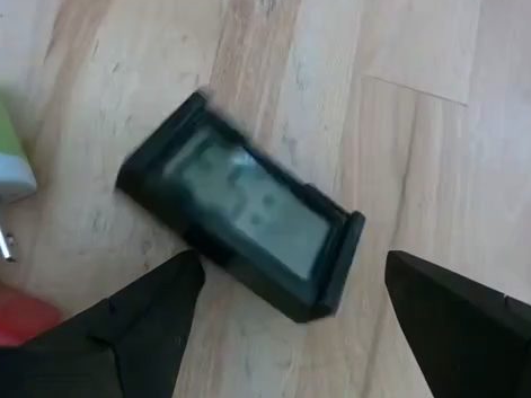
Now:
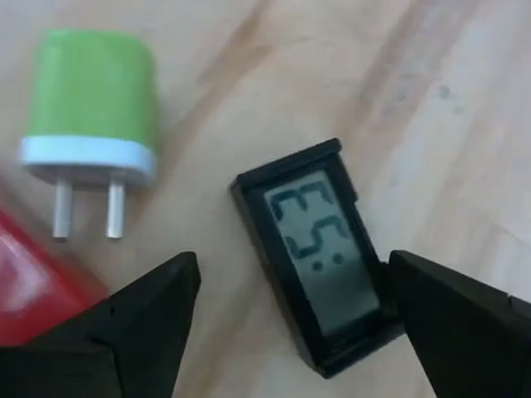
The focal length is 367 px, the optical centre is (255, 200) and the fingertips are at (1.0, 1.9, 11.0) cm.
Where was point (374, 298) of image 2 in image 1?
[322, 221]
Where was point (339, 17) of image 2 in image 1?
out of view
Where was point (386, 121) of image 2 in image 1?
[271, 21]
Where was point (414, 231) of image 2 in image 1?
[339, 128]
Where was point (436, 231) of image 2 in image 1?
[361, 120]
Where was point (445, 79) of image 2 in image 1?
out of view
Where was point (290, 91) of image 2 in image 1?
[155, 24]
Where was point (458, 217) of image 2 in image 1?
[379, 96]
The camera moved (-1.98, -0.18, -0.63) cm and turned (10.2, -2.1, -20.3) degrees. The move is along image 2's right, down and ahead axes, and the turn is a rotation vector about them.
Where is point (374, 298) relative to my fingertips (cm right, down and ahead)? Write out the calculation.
Same point in image 1: (322, 221)
Lens distortion: small
Corrected for the turn = (322, 221) rotated by (-10.2, 2.1, 20.3) degrees = (314, 313)
Parallax in x = 314 − 374 = -60 px
Pixels from centre = 314 − 255 = 59 px
Depth = (focal length × move right − pixels from centre × move ahead) ÷ parallax = (367 × (-1.98) − 59 × (-0.63)) ÷ (-60) = (-726.66 − (-37.17)) ÷ (-60) = -689.49 ÷ (-60) = 11.5 cm
Right of the camera = (x − centre x) × depth ÷ focal length = (374 − 255) × 11.5 ÷ 367 = 3.7 cm
Down from the camera = (y − centre y) × depth ÷ focal length = (298 − 200) × 11.5 ÷ 367 = 3.1 cm
From the fingertips = (right, down, depth) − fingertips = (3.7, 3.1, 11.5) − (1.0, 1.9, 11.0) = (2.7, 1.2, 0.5) cm
Would closing now pinch that exact spot? maybe
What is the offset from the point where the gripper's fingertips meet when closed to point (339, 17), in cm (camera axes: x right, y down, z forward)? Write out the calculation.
Same point in image 1: out of view, so can't triangulate
Depth ≈ 12.2 cm
Right of the camera = (x − centre x) × depth ÷ focal length = (339 − 255) × 12.2 ÷ 367 = 2.8 cm
Down from the camera = (y − centre y) × depth ÷ focal length = (17 − 200) × 12.2 ÷ 367 = -6.1 cm
From the fingertips = (right, down, depth) − fingertips = (2.8, -6.1, 12.2) − (1.0, 1.9, 11.0) = (1.8, -8.0, 1.2) cm
Would closing now pinch that exact spot? no
